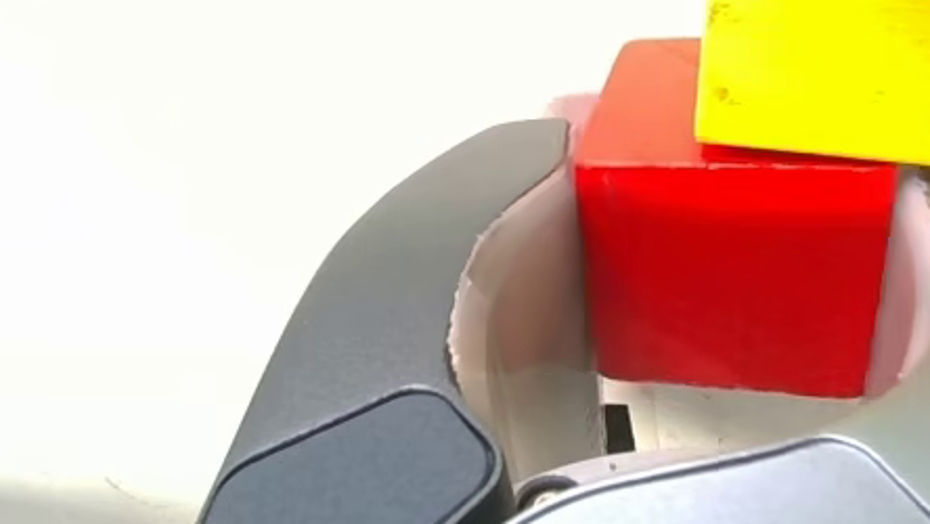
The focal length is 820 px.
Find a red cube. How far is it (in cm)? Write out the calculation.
Position in the image: (736, 260)
Edges: (578, 203), (889, 229)
Size in pixels = √((889 - 578)² + (229 - 203)²) = 312 px
Actual size ≈ 3.7 cm
Depth = focal length · actual size / size in pixels = 820 · 3.7 / 312 = 9.7 cm
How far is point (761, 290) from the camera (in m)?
0.103
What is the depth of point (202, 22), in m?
0.155
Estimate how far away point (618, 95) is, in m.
0.116
